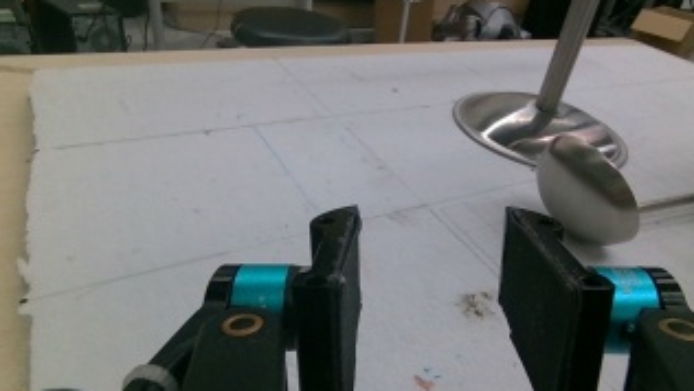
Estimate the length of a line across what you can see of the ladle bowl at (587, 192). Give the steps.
Real size ≈ 6.6 cm
Edge pixels: (546, 149), (628, 239)
Size in pixels = sqrt((628 - 546)^2 + (239 - 149)^2) = 122 px
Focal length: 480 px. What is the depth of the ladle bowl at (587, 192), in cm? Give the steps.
Distance = focal length * real size / size in pixels = 480 * 6.6 / 122 = 26.0 cm
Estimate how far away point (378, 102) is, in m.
0.409
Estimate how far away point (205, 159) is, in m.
0.299
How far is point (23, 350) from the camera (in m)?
0.193
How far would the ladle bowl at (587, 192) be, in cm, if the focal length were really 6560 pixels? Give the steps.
Distance = focal length * real size / size in pixels = 6560 * 6.6 / 122 = 354.9 cm
